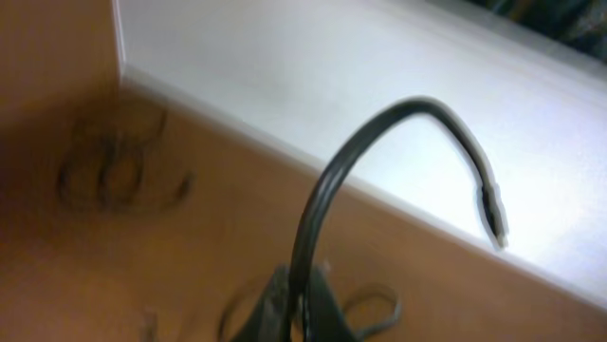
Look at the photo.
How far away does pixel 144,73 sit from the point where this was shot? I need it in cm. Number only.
73.9
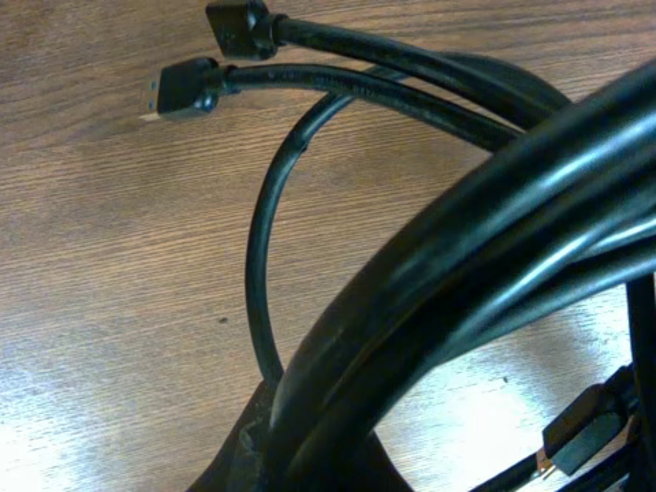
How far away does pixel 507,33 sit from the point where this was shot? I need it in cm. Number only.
26.1
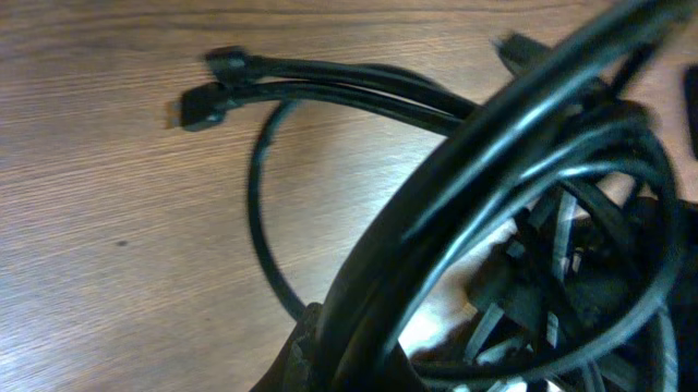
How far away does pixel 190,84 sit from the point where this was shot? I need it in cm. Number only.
23.0
